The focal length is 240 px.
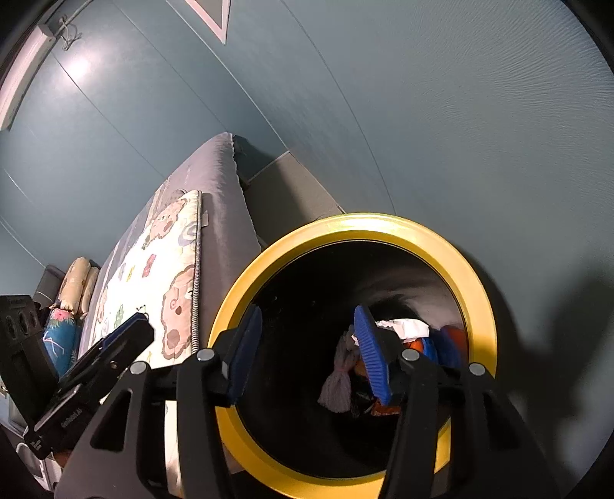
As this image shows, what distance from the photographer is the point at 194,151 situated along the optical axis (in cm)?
146.6

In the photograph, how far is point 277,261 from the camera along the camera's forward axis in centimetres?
26.4

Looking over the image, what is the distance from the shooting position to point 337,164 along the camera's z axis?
0.53m

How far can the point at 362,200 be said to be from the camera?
562 mm

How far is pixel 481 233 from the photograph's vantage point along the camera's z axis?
159mm

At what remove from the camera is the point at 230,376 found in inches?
2.84

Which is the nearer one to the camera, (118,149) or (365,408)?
(365,408)

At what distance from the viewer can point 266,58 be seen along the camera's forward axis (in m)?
0.35

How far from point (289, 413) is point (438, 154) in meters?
0.33

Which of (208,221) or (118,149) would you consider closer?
(208,221)

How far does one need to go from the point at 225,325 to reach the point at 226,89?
1.62 metres

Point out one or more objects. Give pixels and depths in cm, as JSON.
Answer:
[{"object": "bin rise blue-grey wall panels", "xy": [422, 114], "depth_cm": 13.6}]

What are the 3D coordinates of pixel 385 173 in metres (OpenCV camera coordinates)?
(0.103, -0.101, 0.294)

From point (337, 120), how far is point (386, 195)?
0.462ft

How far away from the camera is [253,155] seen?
5.420 ft

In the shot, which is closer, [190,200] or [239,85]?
[190,200]

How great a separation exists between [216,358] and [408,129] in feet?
0.68

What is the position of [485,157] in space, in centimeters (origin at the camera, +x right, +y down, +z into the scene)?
(10.7, -5.5, 10.5)
